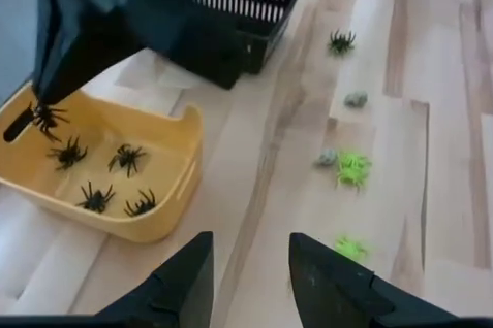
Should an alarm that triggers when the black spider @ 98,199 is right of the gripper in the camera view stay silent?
Yes.
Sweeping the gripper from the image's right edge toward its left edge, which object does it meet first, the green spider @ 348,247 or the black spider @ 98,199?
The green spider.
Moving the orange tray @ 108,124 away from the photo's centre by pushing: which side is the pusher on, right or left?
Right.
